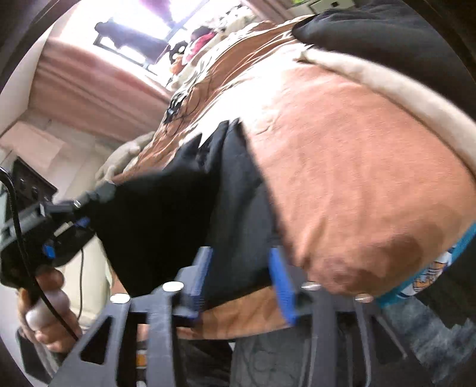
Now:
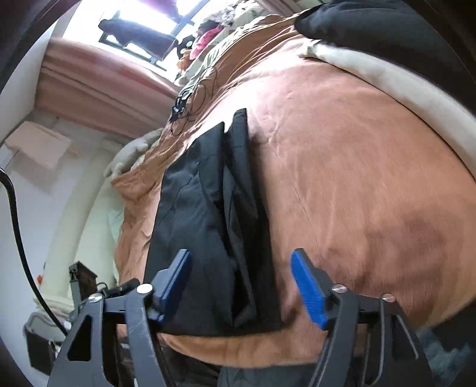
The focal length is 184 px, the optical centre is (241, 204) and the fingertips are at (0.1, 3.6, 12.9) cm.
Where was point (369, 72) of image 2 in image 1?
[354, 72]
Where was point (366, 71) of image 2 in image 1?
[352, 71]
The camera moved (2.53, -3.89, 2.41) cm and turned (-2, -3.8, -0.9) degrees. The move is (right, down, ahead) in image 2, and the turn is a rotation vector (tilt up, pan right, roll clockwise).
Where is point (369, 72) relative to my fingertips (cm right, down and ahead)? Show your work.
In image 1: (354, 72)
Lens distortion: too large to triangulate
Estimated depth ~ 11.6 cm
Right of the camera ~ 13.2 cm
Down from the camera ~ -13.7 cm
From the fingertips = (right, down, depth) - fingertips = (13.2, -13.7, 11.6) - (0.1, 3.6, 12.9) = (13.1, -17.3, -1.3) cm
Between the fingers? no
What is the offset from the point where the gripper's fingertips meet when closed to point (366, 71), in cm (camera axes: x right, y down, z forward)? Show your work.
In image 1: (352, 71)
Lens distortion: too large to triangulate
Estimated depth ~ 11.9 cm
Right of the camera ~ 13.2 cm
Down from the camera ~ -14.0 cm
From the fingertips = (right, down, depth) - fingertips = (13.2, -14.0, 11.9) - (0.1, 3.6, 12.9) = (13.1, -17.6, -1.0) cm
Between the fingers? no
